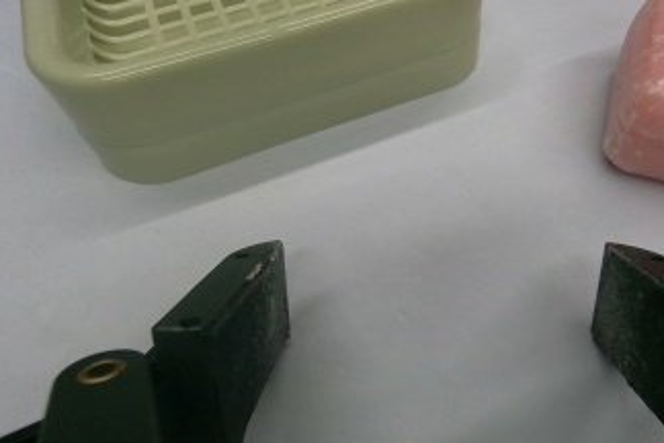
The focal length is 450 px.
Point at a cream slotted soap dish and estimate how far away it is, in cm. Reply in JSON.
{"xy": [191, 83], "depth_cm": 10.5}
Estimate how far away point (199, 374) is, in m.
0.06
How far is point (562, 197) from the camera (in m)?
0.12
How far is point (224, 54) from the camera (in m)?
0.10
